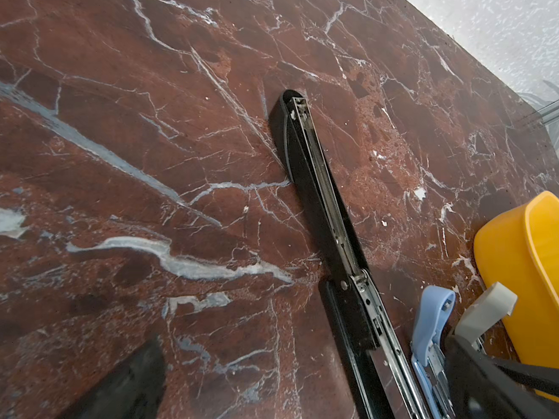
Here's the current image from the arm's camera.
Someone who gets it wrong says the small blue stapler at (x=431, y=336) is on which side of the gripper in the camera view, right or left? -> left
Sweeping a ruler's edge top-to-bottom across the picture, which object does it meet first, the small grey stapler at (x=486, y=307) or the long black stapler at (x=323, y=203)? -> the long black stapler
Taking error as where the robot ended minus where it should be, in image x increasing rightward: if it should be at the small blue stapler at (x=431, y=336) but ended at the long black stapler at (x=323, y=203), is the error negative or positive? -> negative
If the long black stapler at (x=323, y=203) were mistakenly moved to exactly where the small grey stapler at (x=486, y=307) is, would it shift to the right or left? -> right
